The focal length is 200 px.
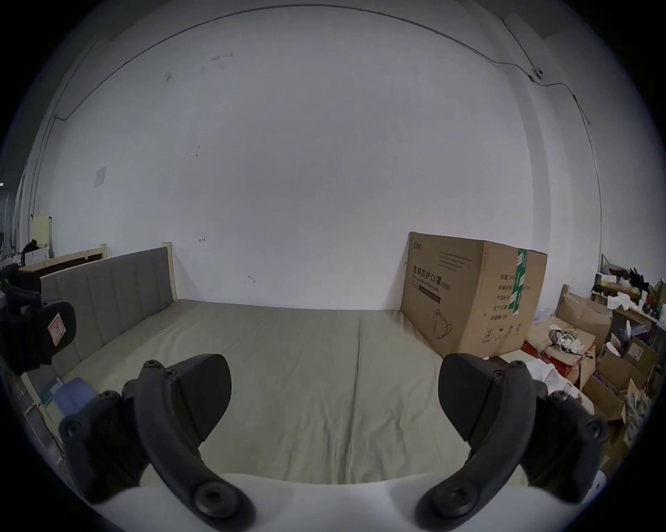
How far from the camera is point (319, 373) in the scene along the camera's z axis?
59.6cm

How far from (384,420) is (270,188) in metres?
1.135

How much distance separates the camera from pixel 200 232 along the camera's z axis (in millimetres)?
1014

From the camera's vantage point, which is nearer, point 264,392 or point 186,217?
point 264,392

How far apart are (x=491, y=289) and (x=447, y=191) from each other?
2.414 feet

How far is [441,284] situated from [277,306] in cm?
89.7

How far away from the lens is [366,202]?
3.468 feet

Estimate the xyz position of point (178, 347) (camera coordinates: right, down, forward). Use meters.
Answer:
(-0.614, 0.325, 0.585)

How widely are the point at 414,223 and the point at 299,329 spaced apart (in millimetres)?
865

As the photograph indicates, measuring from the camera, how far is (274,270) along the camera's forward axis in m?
1.094

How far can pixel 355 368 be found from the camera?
2.067 feet

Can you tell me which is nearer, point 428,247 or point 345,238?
point 428,247

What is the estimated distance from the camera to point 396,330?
925 mm

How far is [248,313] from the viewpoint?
991 mm

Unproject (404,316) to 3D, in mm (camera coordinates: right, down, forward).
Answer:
(427, 297, 1108)

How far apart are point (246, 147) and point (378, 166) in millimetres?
778

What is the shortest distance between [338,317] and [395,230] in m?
0.595

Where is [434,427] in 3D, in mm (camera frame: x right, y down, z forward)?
(266, 425, 357)

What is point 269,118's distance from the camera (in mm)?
914

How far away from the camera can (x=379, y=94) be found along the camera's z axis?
90.9 centimetres
